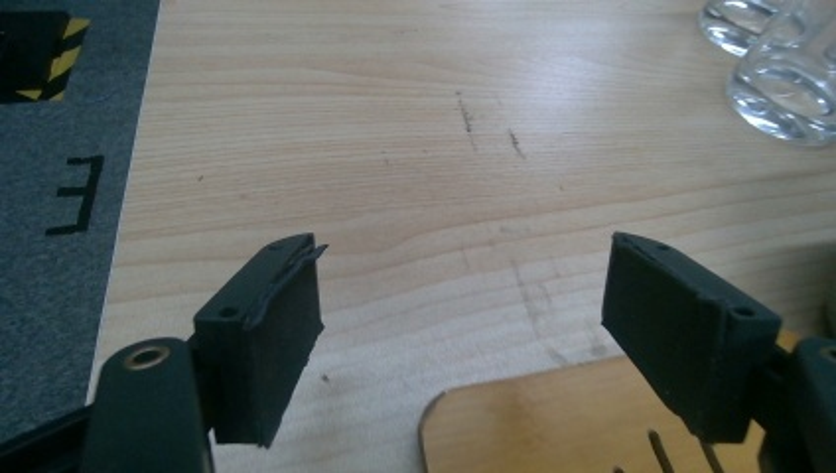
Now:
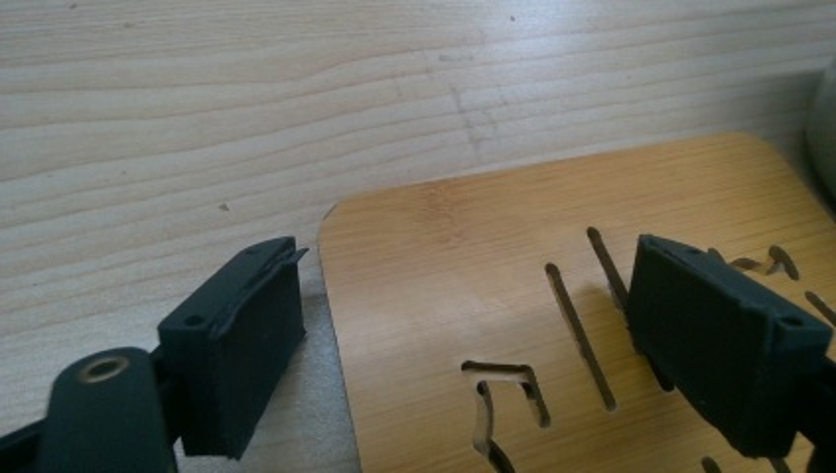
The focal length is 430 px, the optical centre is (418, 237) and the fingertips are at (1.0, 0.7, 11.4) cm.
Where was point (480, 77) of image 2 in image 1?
[535, 249]
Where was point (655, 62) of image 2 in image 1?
[687, 232]
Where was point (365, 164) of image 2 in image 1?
[442, 338]
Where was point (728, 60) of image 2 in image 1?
[752, 229]
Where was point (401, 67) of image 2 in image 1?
[468, 239]
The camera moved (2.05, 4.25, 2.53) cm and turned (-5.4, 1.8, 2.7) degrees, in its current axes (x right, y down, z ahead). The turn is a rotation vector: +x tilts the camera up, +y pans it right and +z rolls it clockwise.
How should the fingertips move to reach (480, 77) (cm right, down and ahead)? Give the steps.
Match in image 1: (535, 249)
Lens distortion: small
Without the rotation = (535, 249) rotated by (5.4, -1.8, -2.7) degrees = (520, 203)
Disparity in y = 203 - 77 = 126 px
Pixels from centre = 203 - 237 = -34 px
Depth = (focal length · move down - pixels from centre · move ahead) / disparity = (430 · 4.25 - (-34) · 2.53) / 126 = (1827.5 - (-86.02)) / 126 = 1913.52 / 126 = 15.2 cm
Right of the camera = (x - centre x) · depth / focal length = (480 - 418) · 15.2 / 430 = 2.2 cm
Down from the camera = (y - centre y) · depth / focal length = (77 - 237) · 15.2 / 430 = -5.7 cm
Offset = (right, down, depth) - fingertips = (2.2, -5.7, 15.2) - (1.0, 0.7, 11.4) = (1.2, -6.4, 3.8) cm
Between the fingers? no
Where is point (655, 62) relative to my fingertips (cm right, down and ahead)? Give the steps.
Match in image 1: (687, 232)
Lens distortion: small
Without the rotation = (687, 232) rotated by (5.4, -1.8, -2.7) degrees = (669, 180)
Disparity in y = 180 - 62 = 118 px
Pixels from centre = 180 - 237 = -57 px
Depth = (focal length · move down - pixels from centre · move ahead) / disparity = (430 · 4.25 - (-57) · 2.53) / 118 = (1827.5 - (-144.21)) / 118 = 1971.71 / 118 = 16.7 cm
Right of the camera = (x - centre x) · depth / focal length = (655 - 418) · 16.7 / 430 = 9.2 cm
Down from the camera = (y - centre y) · depth / focal length = (62 - 237) · 16.7 / 430 = -6.8 cm
Offset = (right, down, depth) - fingertips = (9.2, -6.8, 16.7) - (1.0, 0.7, 11.4) = (8.2, -7.5, 5.3) cm
Between the fingers? no
